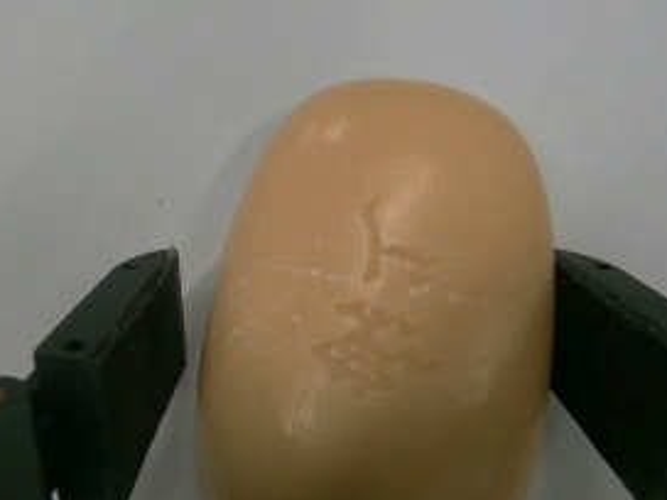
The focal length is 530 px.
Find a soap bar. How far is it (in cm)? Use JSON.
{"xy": [376, 361], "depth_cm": 6.9}
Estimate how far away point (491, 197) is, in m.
0.076
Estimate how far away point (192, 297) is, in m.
0.112
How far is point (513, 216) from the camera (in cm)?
7.6
